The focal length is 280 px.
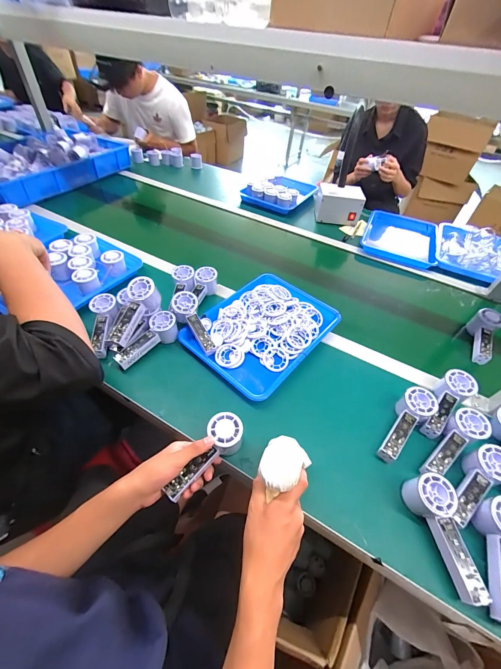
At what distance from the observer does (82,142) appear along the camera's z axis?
1192mm

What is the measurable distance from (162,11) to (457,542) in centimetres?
92.0

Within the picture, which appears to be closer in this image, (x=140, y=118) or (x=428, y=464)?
(x=428, y=464)

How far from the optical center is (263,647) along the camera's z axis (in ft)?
0.997

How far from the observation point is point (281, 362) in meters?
0.620

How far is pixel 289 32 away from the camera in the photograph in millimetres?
391

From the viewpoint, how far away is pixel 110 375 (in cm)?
57.6

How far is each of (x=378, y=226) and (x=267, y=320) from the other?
2.941 feet

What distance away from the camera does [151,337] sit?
0.605 m

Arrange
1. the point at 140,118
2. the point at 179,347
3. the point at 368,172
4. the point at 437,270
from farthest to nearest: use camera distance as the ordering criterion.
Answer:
the point at 140,118 > the point at 368,172 > the point at 437,270 > the point at 179,347

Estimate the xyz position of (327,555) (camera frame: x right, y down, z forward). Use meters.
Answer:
(0.257, 0.740, 0.935)

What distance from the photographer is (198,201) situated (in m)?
1.150

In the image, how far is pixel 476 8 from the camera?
0.315m

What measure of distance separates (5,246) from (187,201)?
85.8 centimetres

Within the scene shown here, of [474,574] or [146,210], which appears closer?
[474,574]

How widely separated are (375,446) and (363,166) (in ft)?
4.075

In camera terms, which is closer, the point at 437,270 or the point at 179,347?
the point at 179,347

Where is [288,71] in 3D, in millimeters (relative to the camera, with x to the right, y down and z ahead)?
(61, -420, 446)

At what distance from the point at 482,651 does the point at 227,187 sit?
1.653 meters

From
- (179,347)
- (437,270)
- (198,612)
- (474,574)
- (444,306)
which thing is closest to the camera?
(474,574)

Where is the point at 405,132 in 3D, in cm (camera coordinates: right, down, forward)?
(71.8, -93.4, 129.5)

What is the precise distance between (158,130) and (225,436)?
161.8cm

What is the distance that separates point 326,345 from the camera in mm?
667
